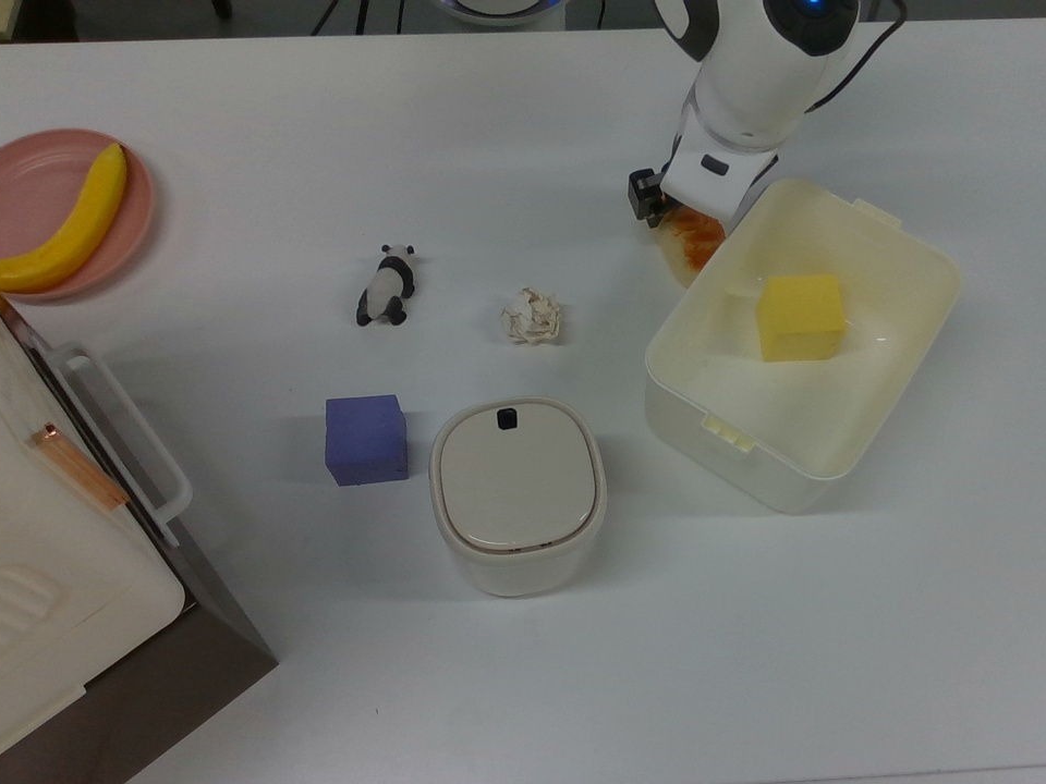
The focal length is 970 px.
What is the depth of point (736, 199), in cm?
76.2
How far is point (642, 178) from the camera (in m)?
0.867
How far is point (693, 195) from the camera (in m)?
0.761
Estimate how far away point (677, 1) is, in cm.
69.3
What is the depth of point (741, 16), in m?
0.646
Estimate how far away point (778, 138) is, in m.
0.753
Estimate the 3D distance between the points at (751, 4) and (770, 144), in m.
0.137
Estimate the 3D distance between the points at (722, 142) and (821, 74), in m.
0.108
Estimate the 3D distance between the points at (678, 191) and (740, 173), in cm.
5.0
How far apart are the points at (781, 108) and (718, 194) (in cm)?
8.9
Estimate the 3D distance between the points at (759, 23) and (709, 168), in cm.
14.2
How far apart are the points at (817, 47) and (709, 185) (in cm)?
14.7
